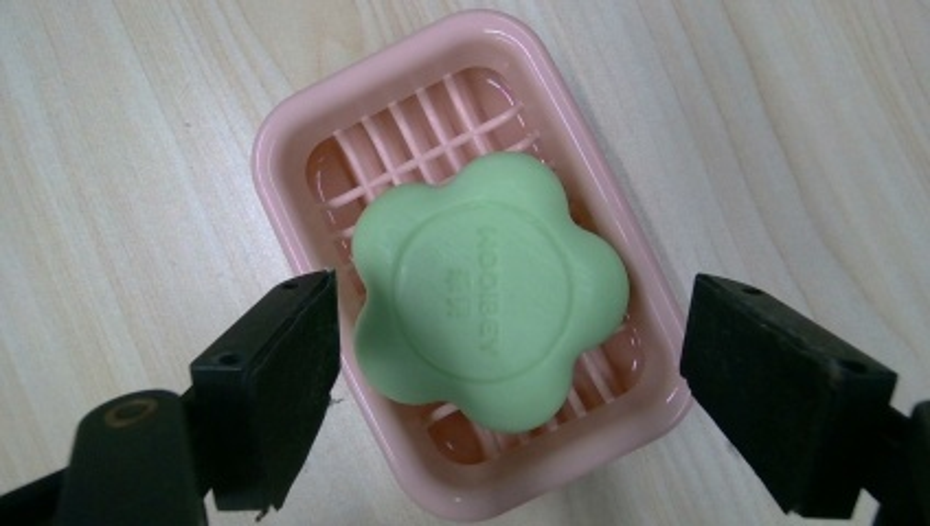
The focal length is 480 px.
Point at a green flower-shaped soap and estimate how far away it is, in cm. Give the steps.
Position in the image: (490, 288)
Endpoints: (485, 157), (497, 431)
Size in the image = sqrt((497 - 485)**2 + (431 - 157)**2) = 274 px
Physical size ~ 6.1 cm
Distance from the camera = focal length * physical size / size in the image = 480 * 6.1 / 274 = 10.7 cm
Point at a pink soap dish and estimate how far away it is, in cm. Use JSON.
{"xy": [297, 141], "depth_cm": 12.6}
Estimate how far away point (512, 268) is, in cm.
10.2
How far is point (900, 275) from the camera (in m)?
0.148
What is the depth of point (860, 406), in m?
0.061
